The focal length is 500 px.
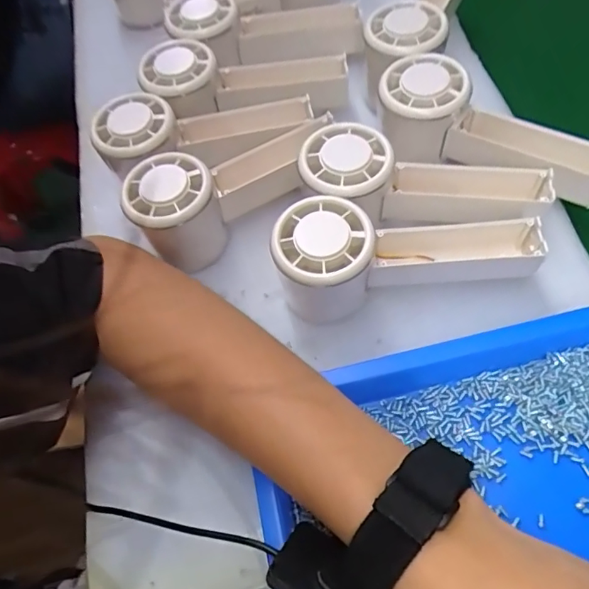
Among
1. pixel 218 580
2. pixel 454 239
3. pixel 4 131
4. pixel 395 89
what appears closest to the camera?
pixel 218 580

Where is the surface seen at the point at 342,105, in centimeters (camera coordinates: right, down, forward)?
(3.8, -14.7, 40.3)

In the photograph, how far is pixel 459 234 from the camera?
0.304 m

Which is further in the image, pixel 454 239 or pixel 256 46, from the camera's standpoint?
pixel 256 46

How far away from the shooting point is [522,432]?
0.271 m

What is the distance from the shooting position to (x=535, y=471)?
26.2 cm

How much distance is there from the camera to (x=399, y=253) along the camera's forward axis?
0.311m

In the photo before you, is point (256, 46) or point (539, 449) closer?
point (539, 449)

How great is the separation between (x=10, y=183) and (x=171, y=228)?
3.364 feet

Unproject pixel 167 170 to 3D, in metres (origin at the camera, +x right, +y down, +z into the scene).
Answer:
(-0.079, -0.077, 0.317)

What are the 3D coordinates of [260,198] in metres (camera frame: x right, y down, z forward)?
(-0.023, -0.066, 0.349)

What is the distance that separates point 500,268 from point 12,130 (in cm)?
106.1

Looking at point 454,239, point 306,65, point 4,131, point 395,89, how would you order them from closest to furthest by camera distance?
point 454,239
point 395,89
point 306,65
point 4,131

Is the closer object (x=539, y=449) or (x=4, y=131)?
(x=539, y=449)

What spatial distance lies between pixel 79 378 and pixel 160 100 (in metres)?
0.193

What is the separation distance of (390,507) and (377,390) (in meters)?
0.106

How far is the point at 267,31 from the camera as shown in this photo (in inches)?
16.07

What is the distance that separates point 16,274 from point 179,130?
167mm

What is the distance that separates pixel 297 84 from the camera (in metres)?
0.375

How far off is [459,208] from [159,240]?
0.624ft

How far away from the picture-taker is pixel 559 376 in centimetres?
27.9

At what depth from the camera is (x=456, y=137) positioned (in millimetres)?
336

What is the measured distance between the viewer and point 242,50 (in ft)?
1.298
